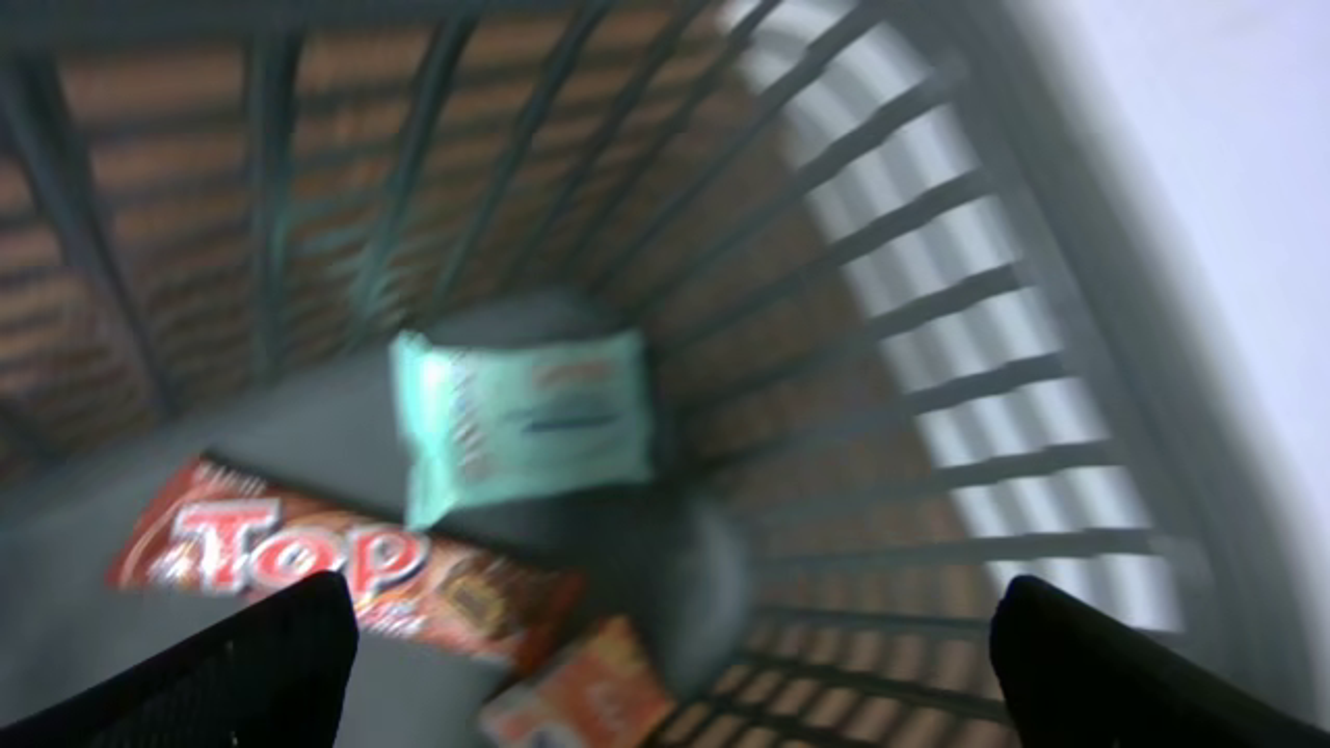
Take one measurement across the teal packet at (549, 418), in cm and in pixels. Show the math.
Actual span ≈ 13.5 cm
Opposite edges: (400, 432), (648, 409)
Span in the image = √((648 - 400)² + (432 - 409)²) = 249 px
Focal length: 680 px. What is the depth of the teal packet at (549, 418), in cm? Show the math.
Distance = focal length · actual span / span in the image = 680 · 13.5 / 249 = 36.9 cm
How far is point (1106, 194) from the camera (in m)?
0.217
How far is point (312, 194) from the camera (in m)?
0.171
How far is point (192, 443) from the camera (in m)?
0.274
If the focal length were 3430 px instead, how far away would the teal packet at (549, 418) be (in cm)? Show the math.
Distance = focal length · actual span / span in the image = 3430 · 13.5 / 249 = 186.0 cm
